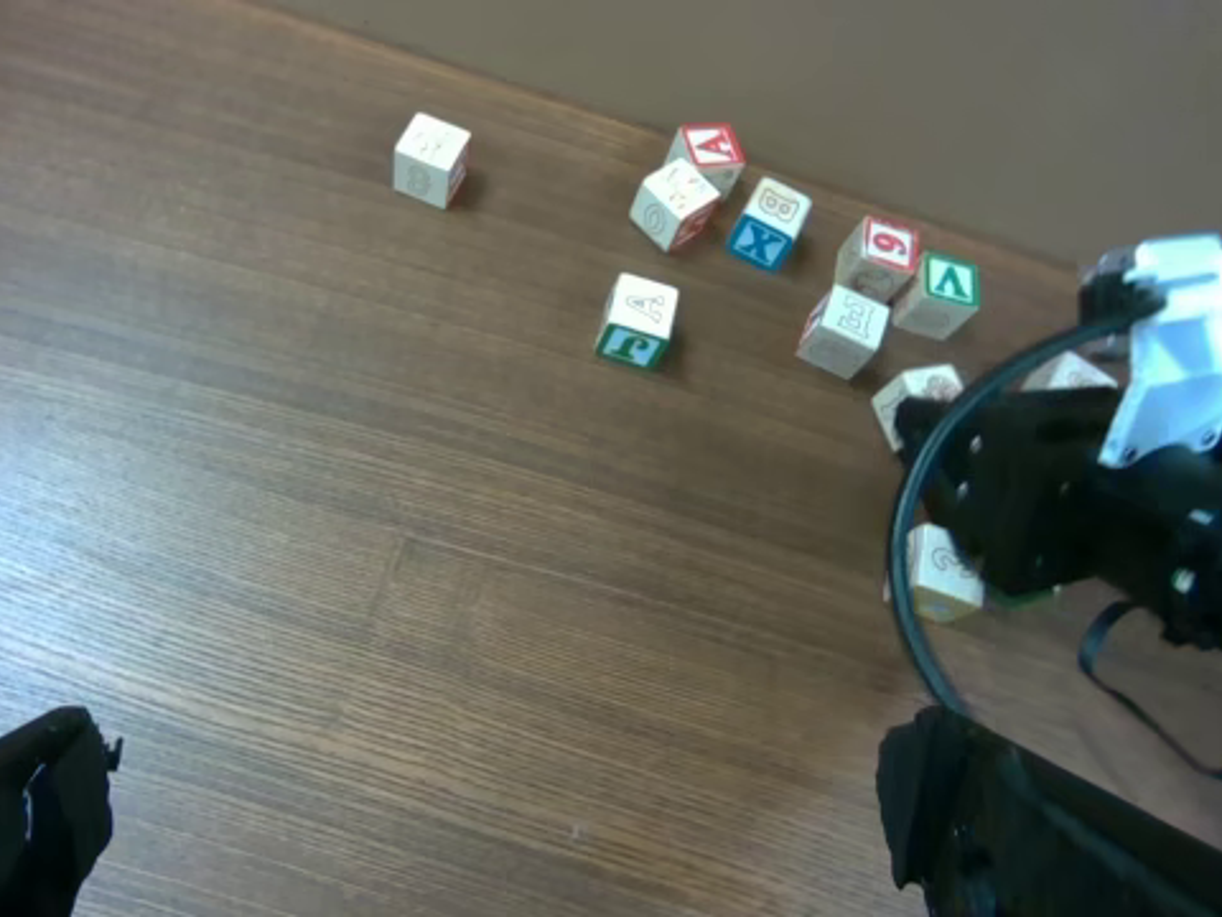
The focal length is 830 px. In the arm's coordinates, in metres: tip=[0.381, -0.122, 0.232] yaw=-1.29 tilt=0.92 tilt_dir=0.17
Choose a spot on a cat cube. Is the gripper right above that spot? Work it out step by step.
Cat cube: pixel (673, 205)
Spot straight below the gripper: (415, 829)
Error right in the picture ≈ 0.114 m
Error up in the picture ≈ 0.293 m
Picture right, in the arm's axes = (cos(yaw), sin(yaw)) = (cos(-1.29), sin(-1.29)) = (0.277, -0.961)
Picture up, in the arm's axes = (-sin(yaw), cos(yaw)) = (0.961, 0.277)
Move = error right × picture right + error up × picture up = 0.114 × (0.277, -0.961) + 0.293 × (0.961, 0.277) = (0.313, -0.028) m
Target = tip + move = (0.381, -0.122) + (0.313, -0.028) = (0.694, -0.150) m
Length of the move = √(0.313² + (-0.028)²) = 0.314 m
Lined up (within 0.02 m)? 0.314 ≥ 0.02, so no
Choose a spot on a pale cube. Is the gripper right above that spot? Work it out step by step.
Pale cube: pixel (877, 263)
Spot straight below the gripper: (415, 829)
Error right in the picture ≈ 0.221 m
Error up in the picture ≈ 0.268 m
Picture right, in the arm's axes = (cos(yaw), sin(yaw)) = (cos(-1.29), sin(-1.29)) = (0.277, -0.961)
Picture up, in the arm's axes = (-sin(yaw), cos(yaw)) = (0.961, 0.277)
Move = error right × picture right + error up × picture up = 0.221 × (0.277, -0.961) + 0.268 × (0.961, 0.277) = (0.319, -0.138) m
Target = tip + move = (0.381, -0.122) + (0.319, -0.138) = (0.700, -0.260) m
Length of the move = √(0.319² + (-0.138)²) = 0.348 m
Lined up (within 0.02 m)? 0.348 ≥ 0.02, so no
